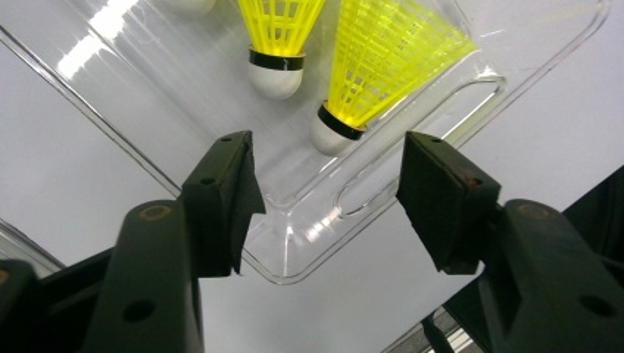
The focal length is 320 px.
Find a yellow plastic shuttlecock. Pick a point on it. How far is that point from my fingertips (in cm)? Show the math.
Where the fingertips would meet: pixel (326, 162), depth ≈ 10.8 cm
Yellow plastic shuttlecock: pixel (399, 44), depth ≈ 13.0 cm
Forward = object depth − fingertip depth = 13.0 − 10.8 = 2.2 cm
Right of the fingertips ≈ 3.1 cm
Down from the fingertips ≈ -4.9 cm
Total distance = √(forward² + right² + down²) = √(2.2² + 3.1² + (-4.9)²) = 6.2 cm
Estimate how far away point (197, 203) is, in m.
0.077
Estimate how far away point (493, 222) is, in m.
0.080
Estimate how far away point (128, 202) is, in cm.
18.4
